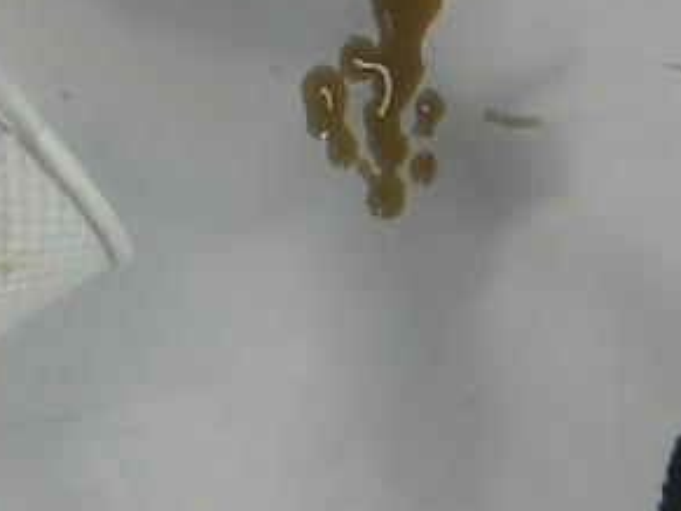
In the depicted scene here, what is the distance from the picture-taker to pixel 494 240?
0.327m

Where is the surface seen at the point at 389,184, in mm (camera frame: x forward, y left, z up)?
(306, -12, 18)

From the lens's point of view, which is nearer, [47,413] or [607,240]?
[47,413]

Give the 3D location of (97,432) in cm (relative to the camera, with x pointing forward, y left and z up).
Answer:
(27.7, 5.6, -4.1)

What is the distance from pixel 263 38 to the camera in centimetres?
28.1

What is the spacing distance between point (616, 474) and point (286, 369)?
0.403ft

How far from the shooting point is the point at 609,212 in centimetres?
34.6

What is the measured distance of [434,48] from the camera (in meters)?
0.306

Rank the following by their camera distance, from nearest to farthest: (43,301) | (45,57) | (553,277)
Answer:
1. (43,301)
2. (45,57)
3. (553,277)

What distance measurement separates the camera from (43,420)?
0.883 ft

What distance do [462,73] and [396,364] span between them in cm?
7.7

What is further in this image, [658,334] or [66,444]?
[658,334]

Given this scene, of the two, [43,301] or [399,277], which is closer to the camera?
[43,301]

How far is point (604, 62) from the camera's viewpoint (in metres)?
0.335

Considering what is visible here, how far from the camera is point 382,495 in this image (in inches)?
12.71

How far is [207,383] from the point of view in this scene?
0.953 ft

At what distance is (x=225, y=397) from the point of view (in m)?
0.294

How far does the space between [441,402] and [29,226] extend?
169 mm

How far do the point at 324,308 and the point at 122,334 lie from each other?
53 mm

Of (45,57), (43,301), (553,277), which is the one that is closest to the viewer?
(43,301)

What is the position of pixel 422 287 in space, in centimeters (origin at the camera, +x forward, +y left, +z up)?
(31.7, -2.1, -0.8)

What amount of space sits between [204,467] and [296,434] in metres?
0.026
